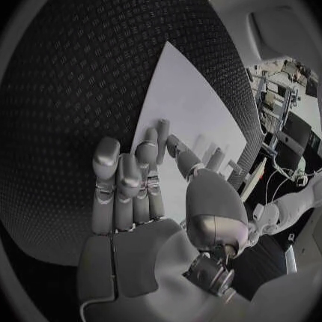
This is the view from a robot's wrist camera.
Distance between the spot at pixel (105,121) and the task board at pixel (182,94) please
10cm
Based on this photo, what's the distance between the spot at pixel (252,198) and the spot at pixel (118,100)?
294cm
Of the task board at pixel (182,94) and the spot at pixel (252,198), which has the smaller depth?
the task board at pixel (182,94)
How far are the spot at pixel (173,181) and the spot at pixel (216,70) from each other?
18cm
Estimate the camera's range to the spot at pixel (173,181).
19cm
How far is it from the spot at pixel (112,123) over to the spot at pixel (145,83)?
5cm
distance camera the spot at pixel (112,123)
11cm
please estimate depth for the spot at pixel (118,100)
10cm
